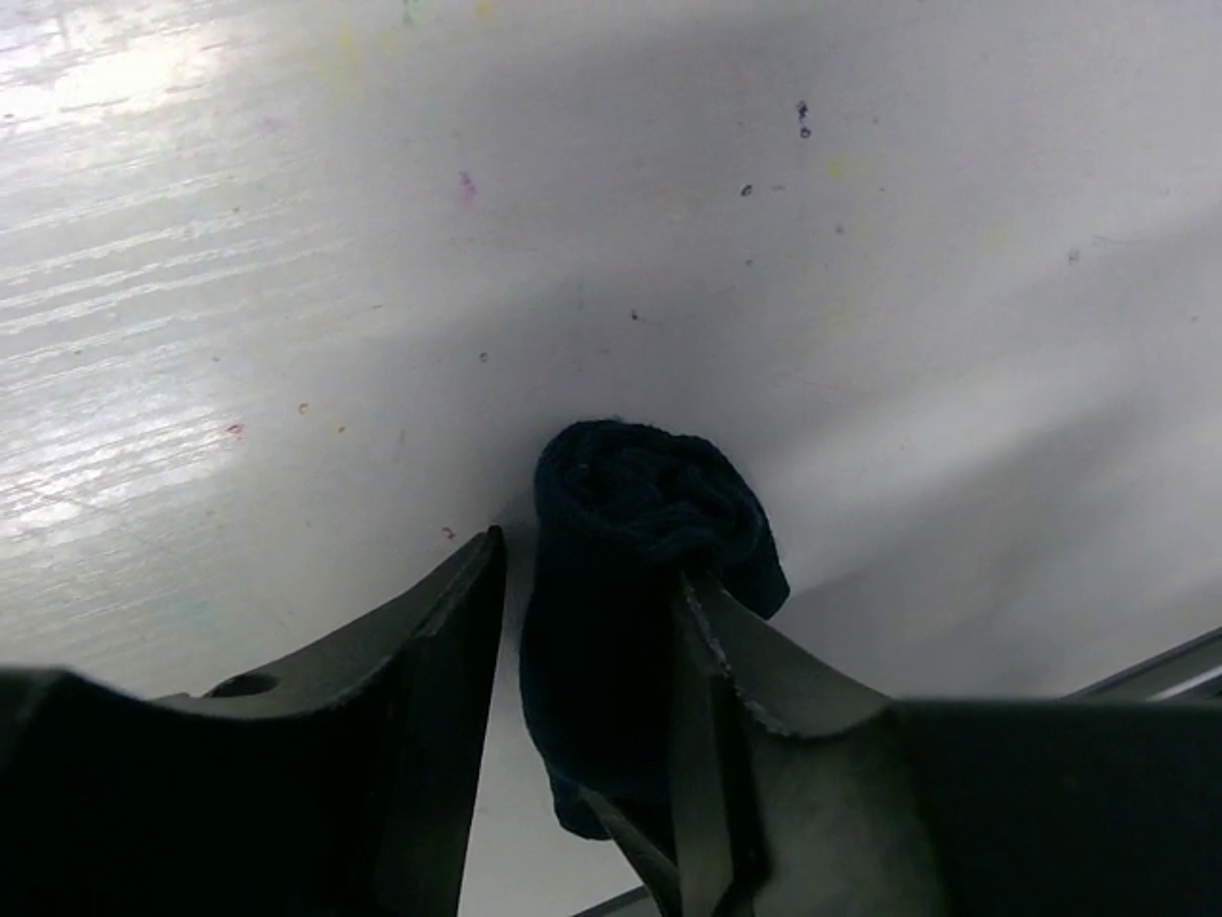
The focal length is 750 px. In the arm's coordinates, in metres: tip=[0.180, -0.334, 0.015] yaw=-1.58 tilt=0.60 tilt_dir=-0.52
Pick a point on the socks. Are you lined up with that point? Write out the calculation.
Socks: at (640, 553)
Going straight down, the gripper lands at: (578, 552)
Offset right in the image ~ 0.006 m
Offset up in the image ~ 0.008 m
Image right, in the arm's axes = (cos(yaw), sin(yaw)) = (cos(-1.58), sin(-1.58)) = (-0.009, -1.000)
Image up, in the arm's axes = (-sin(yaw), cos(yaw)) = (1.000, -0.009)
Move = offset right * image right + offset up * image up = 0.006 * (-0.009, -1.000) + 0.008 * (1.000, -0.009) = (0.008, -0.006) m
Goal = tip + move = (0.180, -0.334) + (0.008, -0.006) = (0.188, -0.340) m
Distance to move = sqrt(0.008**2 + (-0.006)**2) = 0.010 m
Lined up (within 0.02 m)? 0.010 < 0.02, so yes
